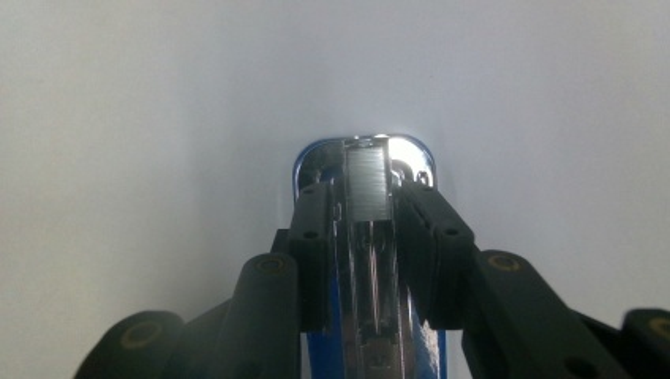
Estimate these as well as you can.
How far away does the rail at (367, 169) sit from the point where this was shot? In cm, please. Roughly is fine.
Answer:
9 centimeters
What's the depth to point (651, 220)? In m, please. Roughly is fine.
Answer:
0.14 meters
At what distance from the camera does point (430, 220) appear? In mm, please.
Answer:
78 millimeters
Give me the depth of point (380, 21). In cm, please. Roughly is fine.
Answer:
15 centimeters
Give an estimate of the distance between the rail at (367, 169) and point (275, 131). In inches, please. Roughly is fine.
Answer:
3 inches
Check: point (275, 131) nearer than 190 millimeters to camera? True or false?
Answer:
true
